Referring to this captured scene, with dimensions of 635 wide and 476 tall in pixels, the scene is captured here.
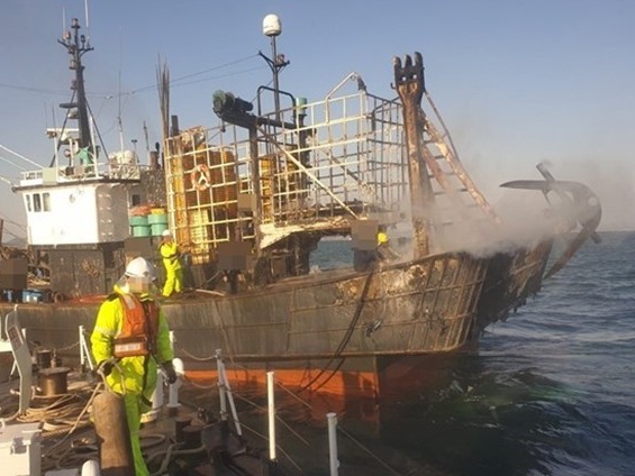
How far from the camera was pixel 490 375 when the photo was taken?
48.9 feet

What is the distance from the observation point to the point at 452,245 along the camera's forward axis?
32.7ft

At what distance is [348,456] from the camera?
9.67 m

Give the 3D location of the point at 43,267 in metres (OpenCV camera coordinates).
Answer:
(-9.37, 1.02, 18.62)

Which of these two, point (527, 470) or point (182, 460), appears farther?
point (527, 470)

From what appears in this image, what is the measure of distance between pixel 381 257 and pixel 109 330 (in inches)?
300

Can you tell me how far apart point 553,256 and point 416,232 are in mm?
59283

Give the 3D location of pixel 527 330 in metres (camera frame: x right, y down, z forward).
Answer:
(8.36, 3.69, 21.78)

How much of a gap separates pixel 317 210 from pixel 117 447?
8.43 meters

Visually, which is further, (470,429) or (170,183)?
(170,183)

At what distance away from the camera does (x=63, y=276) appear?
665 inches

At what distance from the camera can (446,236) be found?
10083 mm

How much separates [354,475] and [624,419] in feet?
20.6

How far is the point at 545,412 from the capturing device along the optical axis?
11933mm

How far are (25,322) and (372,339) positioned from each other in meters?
10.9

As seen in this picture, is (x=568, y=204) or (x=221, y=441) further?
(x=568, y=204)

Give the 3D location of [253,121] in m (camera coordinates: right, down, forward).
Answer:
(-1.51, -2.74, 12.87)

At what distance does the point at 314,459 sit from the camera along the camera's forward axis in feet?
31.2

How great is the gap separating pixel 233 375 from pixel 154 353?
8.28 meters

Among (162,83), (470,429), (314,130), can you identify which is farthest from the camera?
(162,83)

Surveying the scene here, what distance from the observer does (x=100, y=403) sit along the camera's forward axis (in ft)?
15.6

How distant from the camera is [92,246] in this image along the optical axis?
16387mm

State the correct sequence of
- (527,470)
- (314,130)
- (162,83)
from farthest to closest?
(162,83)
(314,130)
(527,470)
